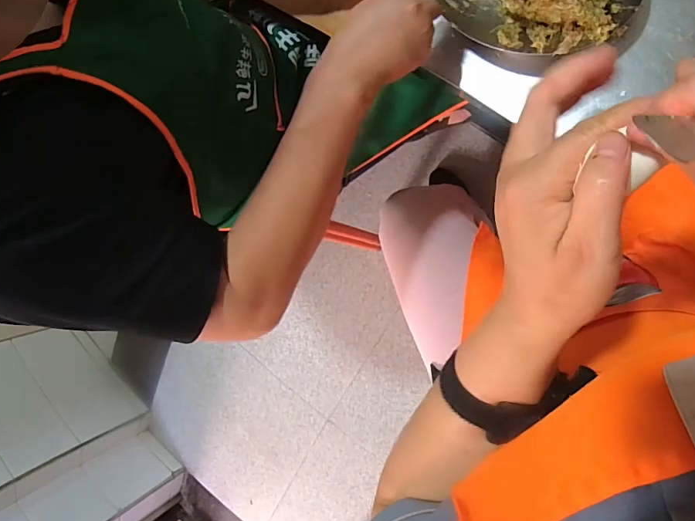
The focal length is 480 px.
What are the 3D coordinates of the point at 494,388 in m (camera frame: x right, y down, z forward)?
(0.085, 0.075, 0.261)

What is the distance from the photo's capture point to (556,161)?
7.95 inches

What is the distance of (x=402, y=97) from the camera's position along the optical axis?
547 millimetres

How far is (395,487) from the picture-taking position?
1.027 ft

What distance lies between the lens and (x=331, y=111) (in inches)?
15.57

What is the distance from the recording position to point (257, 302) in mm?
417

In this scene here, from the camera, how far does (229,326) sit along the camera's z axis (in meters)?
0.412

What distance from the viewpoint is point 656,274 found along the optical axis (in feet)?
1.378

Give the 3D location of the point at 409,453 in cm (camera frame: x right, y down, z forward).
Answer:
(3.9, 13.4, 31.2)

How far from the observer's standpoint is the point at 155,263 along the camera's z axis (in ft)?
1.164

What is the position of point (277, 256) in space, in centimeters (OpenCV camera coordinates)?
(-6.2, -0.5, 41.0)

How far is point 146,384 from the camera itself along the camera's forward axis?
1549 millimetres
